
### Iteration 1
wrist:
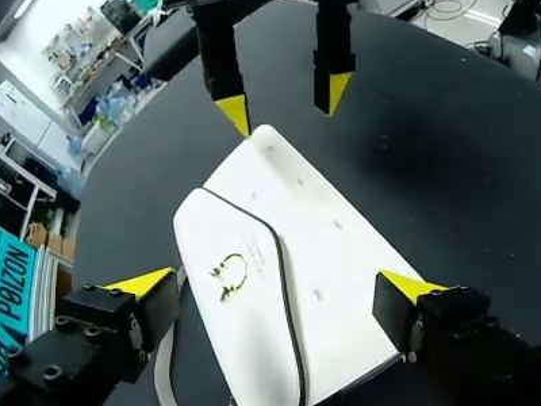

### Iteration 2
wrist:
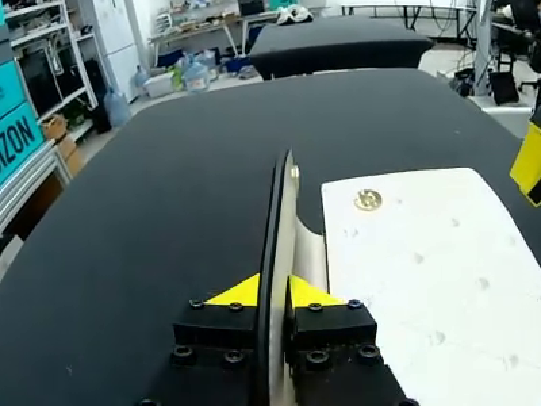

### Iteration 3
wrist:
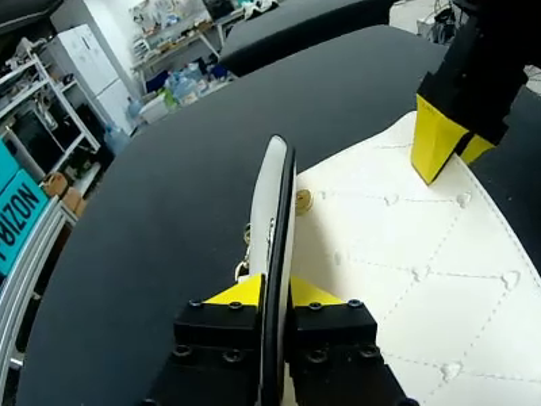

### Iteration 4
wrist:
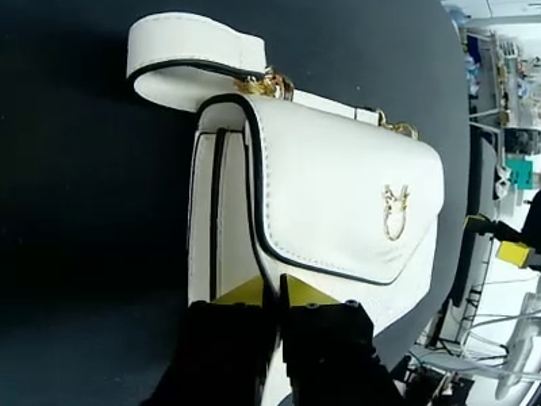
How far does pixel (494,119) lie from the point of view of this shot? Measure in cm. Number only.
333.6

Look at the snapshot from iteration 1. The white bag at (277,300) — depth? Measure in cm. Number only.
15.7

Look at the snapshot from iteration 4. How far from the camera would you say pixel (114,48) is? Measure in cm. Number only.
9.1

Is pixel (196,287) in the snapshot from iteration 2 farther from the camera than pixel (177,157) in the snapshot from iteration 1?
No

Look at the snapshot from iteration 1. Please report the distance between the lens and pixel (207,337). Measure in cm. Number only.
23.6

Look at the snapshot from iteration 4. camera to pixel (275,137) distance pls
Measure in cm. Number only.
9.6

